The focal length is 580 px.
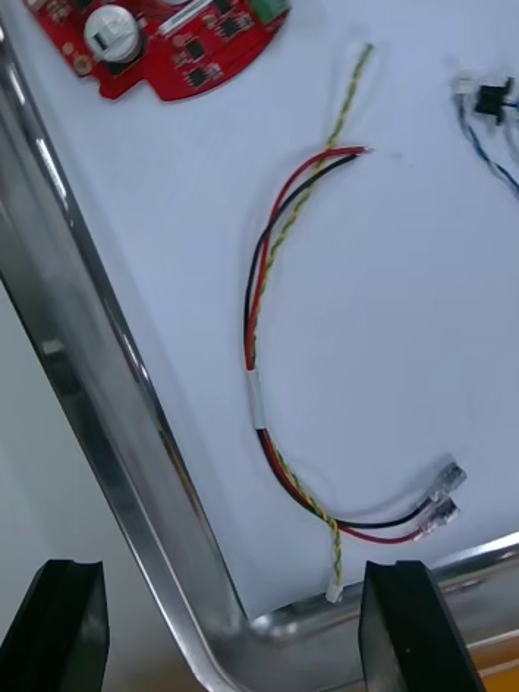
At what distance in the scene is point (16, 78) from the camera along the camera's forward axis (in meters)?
0.187

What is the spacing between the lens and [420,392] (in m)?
0.224

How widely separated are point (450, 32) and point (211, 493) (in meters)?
0.190

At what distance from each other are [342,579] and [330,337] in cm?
10.3

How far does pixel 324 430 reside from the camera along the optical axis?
8.99 inches

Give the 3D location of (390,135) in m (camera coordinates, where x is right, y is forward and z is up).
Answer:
(0.046, 0.198, 0.073)

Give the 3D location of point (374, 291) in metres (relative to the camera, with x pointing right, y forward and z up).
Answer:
(0.042, 0.213, 0.020)

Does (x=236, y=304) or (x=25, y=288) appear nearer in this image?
(x=25, y=288)

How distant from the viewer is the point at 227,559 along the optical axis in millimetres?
244

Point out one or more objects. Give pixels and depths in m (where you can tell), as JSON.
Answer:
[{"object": "shiny rectangular metal tray", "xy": [72, 371], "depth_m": 0.191}, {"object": "red-and-yellow cable", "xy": [255, 314]}]

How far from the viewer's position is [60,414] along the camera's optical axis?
0.753ft

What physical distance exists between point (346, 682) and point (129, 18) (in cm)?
24.5

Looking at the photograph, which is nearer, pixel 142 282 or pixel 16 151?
pixel 16 151

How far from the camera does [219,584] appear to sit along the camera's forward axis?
23.8 centimetres

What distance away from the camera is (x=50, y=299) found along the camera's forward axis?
18.7 cm

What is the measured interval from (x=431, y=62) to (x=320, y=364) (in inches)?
4.46

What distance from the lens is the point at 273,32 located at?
18.7cm

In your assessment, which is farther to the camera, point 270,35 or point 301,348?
point 301,348
